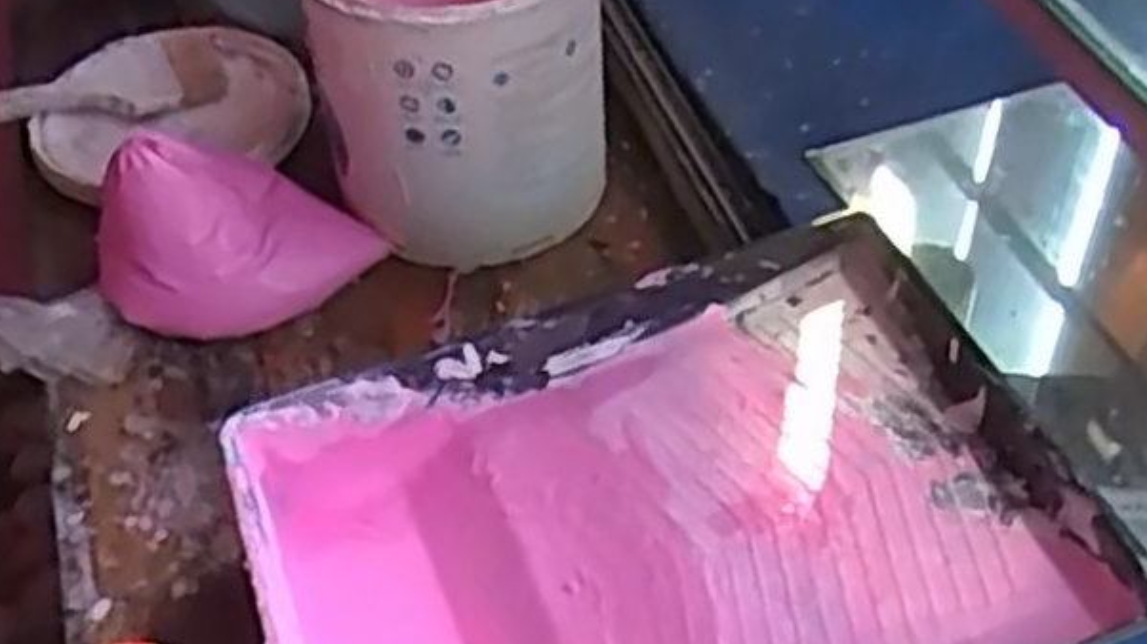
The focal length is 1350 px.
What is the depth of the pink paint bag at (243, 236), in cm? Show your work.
Edge pixels: (108, 168), (388, 258)
Actual span ≈ 17.2 cm
Apparent span = √((388 − 108)² + (258 − 168)²) = 294 px
Depth = focal length × actual span / apparent span = 1350 × 17.2 / 294 = 79.0 cm
